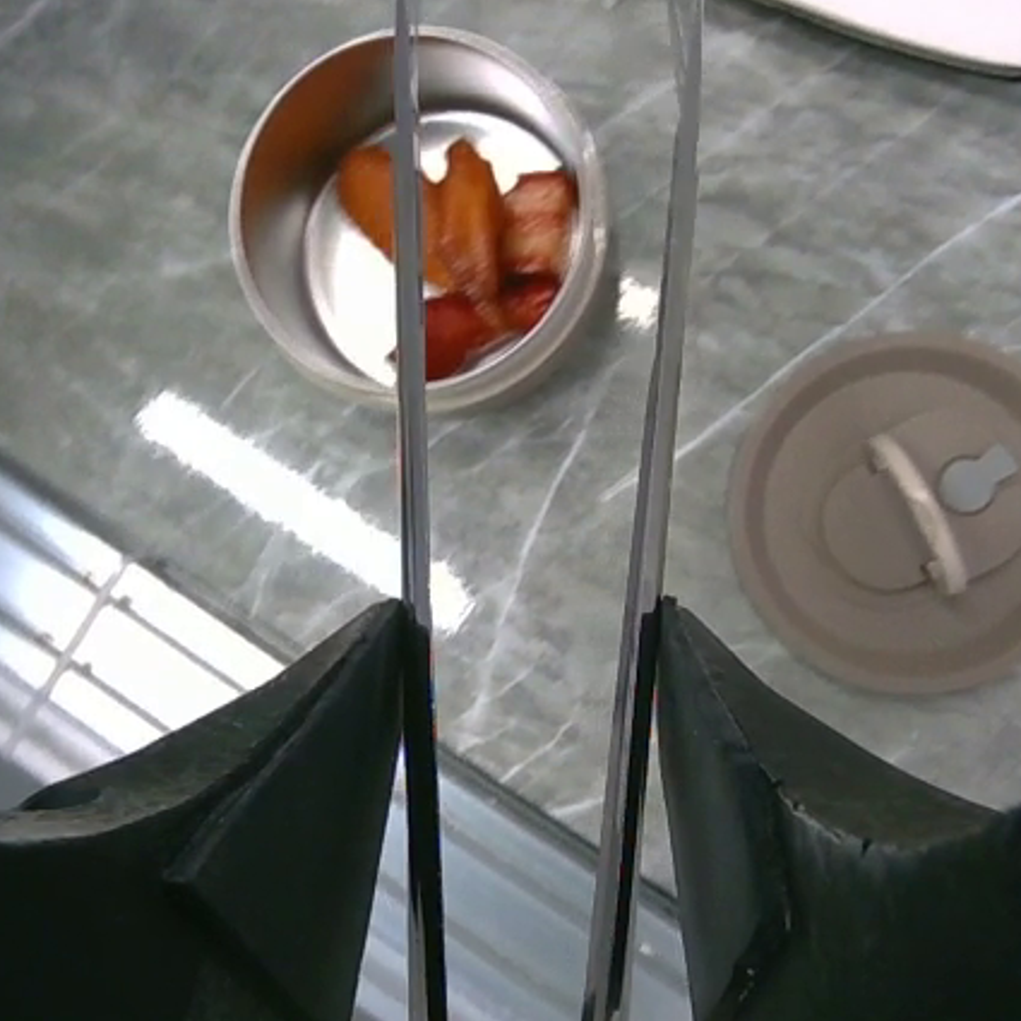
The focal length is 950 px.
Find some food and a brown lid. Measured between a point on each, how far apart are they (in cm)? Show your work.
Food: pixel (498, 251), depth: about 29.7 cm
Brown lid: pixel (918, 491), depth: about 26.9 cm
Gap in the image plane: about 14.4 cm
Depth gap = 29.7 - 26.9 = 2.8 cm
Straight-line distance = sqrt(gap in the image plane^2 + depth gap^2) = sqrt(14.4^2 + 2.8^2) = 14.7 cm
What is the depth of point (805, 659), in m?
0.319
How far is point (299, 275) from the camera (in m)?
0.325
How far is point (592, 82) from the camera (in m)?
0.328
